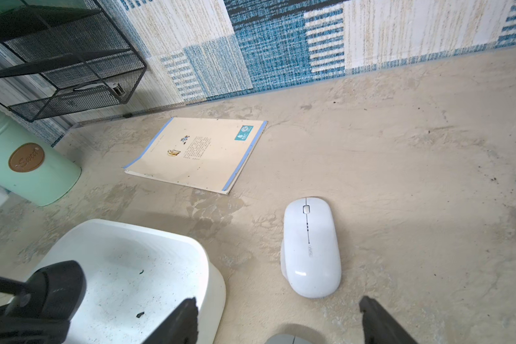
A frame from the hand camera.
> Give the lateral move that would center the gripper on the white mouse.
0.031 m right, approximately.
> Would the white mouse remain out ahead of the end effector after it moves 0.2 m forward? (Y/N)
N.
